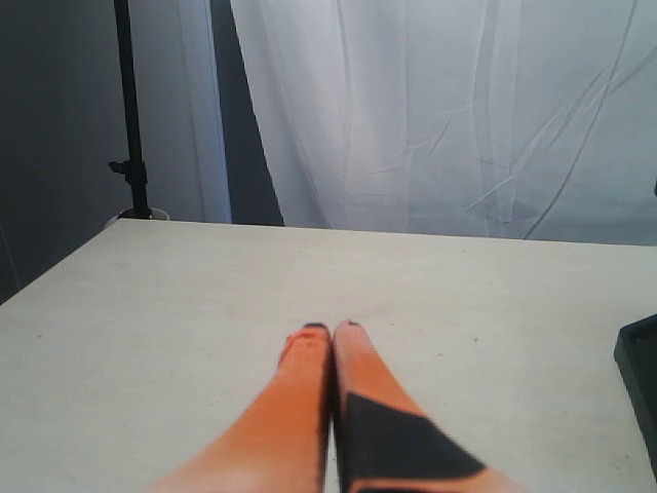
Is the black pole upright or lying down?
Upright
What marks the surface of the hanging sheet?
It has creases and wrinkles running across it.
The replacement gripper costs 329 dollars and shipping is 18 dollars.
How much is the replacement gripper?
329 dollars
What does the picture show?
An orange and black gripper is held over a mostly bare pale table, with a hanging sheet behind it and a dark object at the right edge.
Estimate the distance from the camera to point (x=331, y=193).
34.3 inches, roughly.
